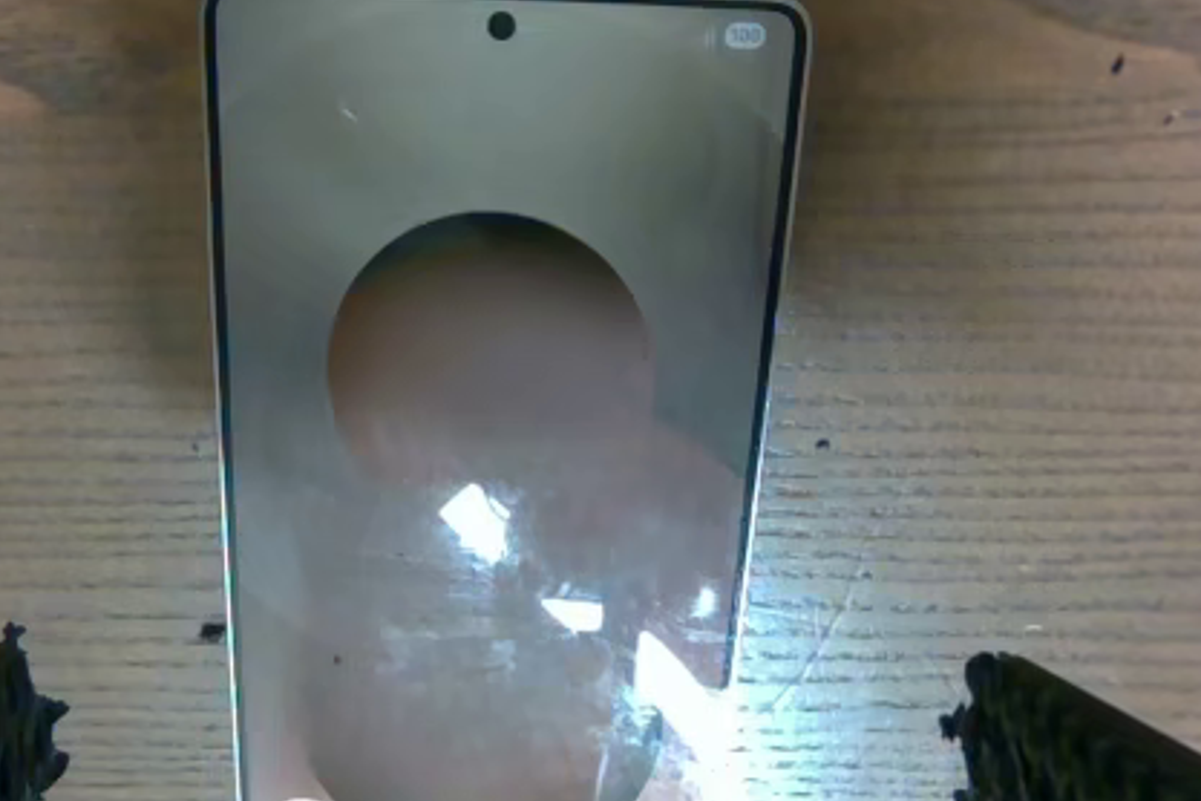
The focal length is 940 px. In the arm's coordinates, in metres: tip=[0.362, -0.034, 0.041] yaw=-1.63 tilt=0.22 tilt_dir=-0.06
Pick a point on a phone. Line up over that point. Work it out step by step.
Phone: pixel (508, 148)
Where the gripper would land: (519, 537)
Gap right in the image: about -0.002 m
Gap up in the image: about 0.055 m
Image right, in the arm's axes = (cos(yaw), sin(yaw)) = (cos(-1.63), sin(-1.63)) = (-0.059, -0.998)
Image up, in the arm's axes = (-sin(yaw), cos(yaw)) = (0.998, -0.059)
Move = gap right * image right + gap up * image up = -0.002 * (-0.059, -0.998) + 0.055 * (0.998, -0.059) = (0.055, -0.001) m
Target = tip + move = (0.362, -0.034) + (0.055, -0.001) = (0.417, -0.035) m
Distance to move = sqrt(0.055^2 + (-0.001)^2) = 0.055 m
Lined up before moving (within 0.02 m)? 0.055 >= 0.02, so no
